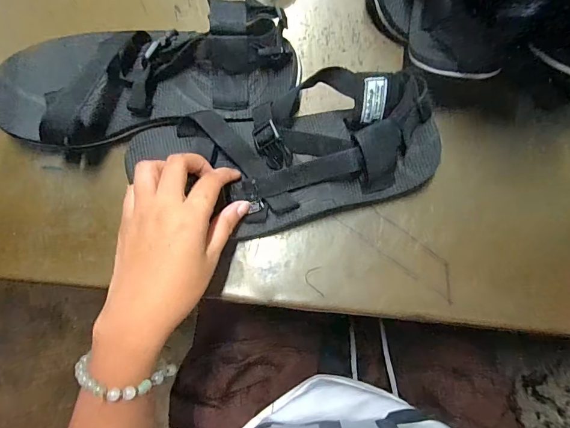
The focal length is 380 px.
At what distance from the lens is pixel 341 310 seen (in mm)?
340

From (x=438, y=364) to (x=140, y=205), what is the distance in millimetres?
383

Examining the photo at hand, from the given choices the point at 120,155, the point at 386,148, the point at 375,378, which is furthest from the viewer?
the point at 375,378

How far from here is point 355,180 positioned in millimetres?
329

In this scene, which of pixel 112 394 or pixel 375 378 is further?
pixel 375 378

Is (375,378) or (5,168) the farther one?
(375,378)

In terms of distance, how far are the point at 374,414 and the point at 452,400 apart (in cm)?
13.4

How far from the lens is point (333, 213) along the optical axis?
0.348 meters

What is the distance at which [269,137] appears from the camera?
309 millimetres

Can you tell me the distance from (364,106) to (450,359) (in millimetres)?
322

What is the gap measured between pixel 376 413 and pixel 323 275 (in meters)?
0.144

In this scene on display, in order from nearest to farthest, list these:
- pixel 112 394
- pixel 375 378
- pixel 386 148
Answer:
1. pixel 112 394
2. pixel 386 148
3. pixel 375 378

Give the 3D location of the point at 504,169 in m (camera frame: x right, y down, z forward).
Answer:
(0.214, -0.043, 0.366)

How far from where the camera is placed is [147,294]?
0.248 metres

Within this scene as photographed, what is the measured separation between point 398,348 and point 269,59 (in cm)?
35.8

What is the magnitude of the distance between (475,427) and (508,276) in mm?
195

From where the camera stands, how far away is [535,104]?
361mm

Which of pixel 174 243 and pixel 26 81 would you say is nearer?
pixel 174 243

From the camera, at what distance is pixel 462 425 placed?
1.383 ft

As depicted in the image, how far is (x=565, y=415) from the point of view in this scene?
1.848ft

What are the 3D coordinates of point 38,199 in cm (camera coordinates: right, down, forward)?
(-22.7, -1.3, 34.7)

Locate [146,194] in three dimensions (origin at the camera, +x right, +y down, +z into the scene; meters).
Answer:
(-0.099, -0.014, 0.270)

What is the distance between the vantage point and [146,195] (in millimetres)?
269
